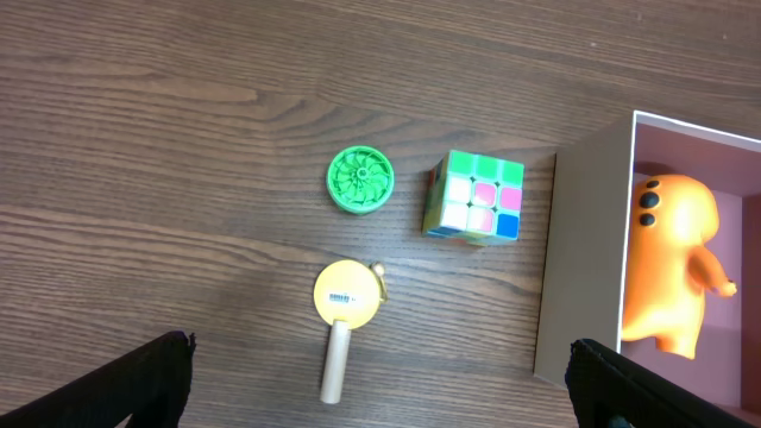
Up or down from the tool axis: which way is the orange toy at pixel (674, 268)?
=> Down.
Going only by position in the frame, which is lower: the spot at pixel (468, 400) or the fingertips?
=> The spot at pixel (468, 400).
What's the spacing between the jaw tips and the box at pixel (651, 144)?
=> About 29.2 cm.
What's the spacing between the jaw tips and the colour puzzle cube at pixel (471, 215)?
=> About 18.4 cm.
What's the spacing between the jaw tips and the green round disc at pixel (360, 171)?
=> About 21.1 cm.
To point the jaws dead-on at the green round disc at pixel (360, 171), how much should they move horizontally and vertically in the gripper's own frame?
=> Left: 1.6 cm; down: 2.8 cm.
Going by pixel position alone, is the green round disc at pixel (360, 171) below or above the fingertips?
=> Above.
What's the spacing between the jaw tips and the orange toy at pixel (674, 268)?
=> About 27.3 cm.
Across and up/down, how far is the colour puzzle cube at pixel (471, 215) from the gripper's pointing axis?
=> Right: 6.2 cm; down: 4.5 cm.
